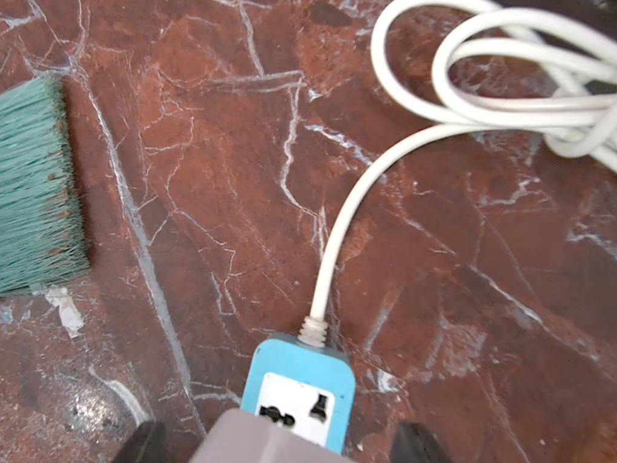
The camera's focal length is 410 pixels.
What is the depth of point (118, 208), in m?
0.25
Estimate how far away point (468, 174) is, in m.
0.23
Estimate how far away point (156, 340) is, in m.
0.23
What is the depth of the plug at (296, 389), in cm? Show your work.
True size: about 4.9 cm
Edges: (248, 376), (351, 405)
Apparent size = sqrt((351 - 248)^2 + (405 - 376)^2) = 107 px
Depth = focal length * true size / apparent size = 410 * 4.9 / 107 = 18.8 cm
